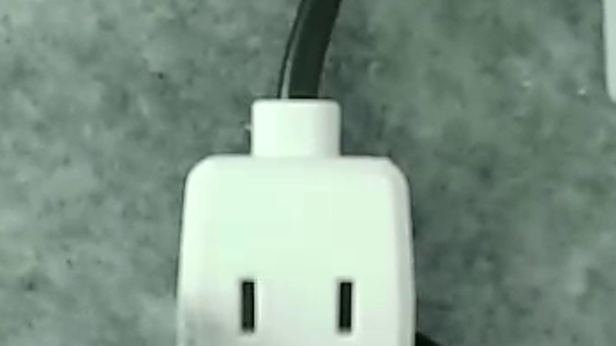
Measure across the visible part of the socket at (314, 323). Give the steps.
Real size ≈ 2.9 cm
Edge pixels: (177, 323), (412, 323)
Size in pixels = 412 - 177 = 235 px
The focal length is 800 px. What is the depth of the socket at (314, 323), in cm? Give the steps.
Distance from the camera = focal length × real size / size in pixels = 800 × 2.9 / 235 = 9.9 cm
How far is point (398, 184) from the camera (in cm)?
9.7
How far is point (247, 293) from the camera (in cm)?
9.6
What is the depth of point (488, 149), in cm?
12.3
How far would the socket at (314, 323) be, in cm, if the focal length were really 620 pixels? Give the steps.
Distance from the camera = focal length × real size / size in pixels = 620 × 2.9 / 235 = 7.7 cm
